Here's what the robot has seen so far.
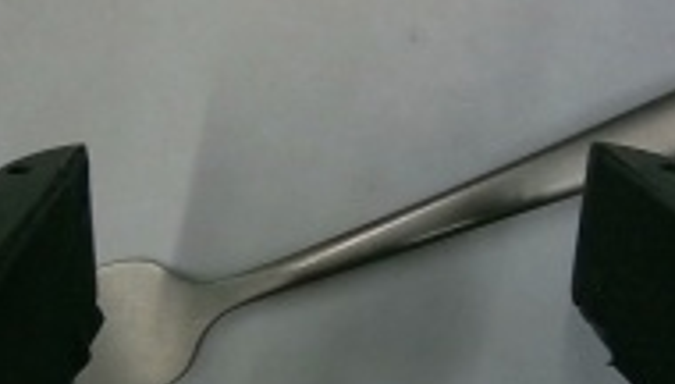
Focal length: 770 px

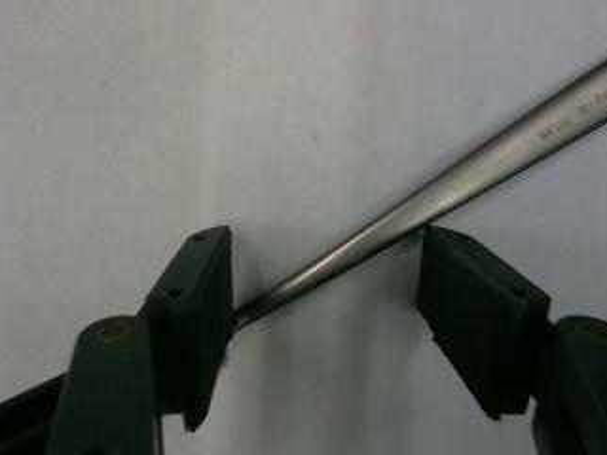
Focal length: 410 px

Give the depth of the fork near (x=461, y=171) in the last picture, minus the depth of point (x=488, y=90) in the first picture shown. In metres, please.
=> -0.024
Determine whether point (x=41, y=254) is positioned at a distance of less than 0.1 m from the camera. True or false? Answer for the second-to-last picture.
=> True.
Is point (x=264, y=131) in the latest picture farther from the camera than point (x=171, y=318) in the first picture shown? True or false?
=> False.
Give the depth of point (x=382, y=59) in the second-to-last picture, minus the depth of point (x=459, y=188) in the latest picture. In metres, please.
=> 0.024
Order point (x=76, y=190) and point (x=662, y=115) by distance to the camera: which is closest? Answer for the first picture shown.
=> point (x=76, y=190)
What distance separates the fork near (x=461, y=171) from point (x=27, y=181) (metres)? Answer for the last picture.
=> 0.114
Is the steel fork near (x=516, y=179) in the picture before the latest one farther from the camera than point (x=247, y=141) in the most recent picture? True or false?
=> True.
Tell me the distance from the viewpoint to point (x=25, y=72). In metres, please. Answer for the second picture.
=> 0.105
